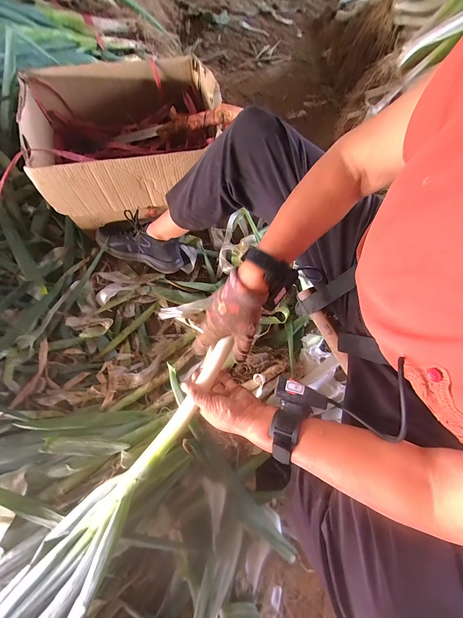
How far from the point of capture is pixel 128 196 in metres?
0.613

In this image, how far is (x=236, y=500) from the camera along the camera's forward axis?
555mm

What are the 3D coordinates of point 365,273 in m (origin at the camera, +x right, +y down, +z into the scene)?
(0.162, -0.042, 0.302)

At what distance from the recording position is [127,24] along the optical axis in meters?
0.771

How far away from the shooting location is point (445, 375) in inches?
8.94

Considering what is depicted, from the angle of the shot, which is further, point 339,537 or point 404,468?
point 339,537

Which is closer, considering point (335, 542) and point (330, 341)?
point (335, 542)

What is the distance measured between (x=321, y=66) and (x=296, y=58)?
4.85 inches

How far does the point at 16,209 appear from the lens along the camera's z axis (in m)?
0.746

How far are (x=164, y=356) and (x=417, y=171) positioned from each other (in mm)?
628

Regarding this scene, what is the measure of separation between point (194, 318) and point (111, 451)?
0.341 meters

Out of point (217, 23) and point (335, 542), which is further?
point (217, 23)

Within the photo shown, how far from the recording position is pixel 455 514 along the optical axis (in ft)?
0.695

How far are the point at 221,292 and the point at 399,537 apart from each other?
1.066 ft

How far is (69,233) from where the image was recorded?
760 mm

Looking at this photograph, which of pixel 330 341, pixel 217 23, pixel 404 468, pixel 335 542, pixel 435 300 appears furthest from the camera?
pixel 217 23

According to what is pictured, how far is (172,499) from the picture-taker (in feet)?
1.819

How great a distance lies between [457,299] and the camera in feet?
0.656

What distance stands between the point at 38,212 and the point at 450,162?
0.947 metres

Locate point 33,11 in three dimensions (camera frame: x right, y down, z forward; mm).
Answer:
(-545, -819, 691)

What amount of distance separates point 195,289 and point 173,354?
0.630 ft

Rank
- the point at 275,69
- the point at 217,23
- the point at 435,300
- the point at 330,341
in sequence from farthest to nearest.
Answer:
the point at 217,23 → the point at 275,69 → the point at 330,341 → the point at 435,300

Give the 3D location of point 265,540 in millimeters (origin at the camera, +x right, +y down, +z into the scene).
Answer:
(78, 524, 569)
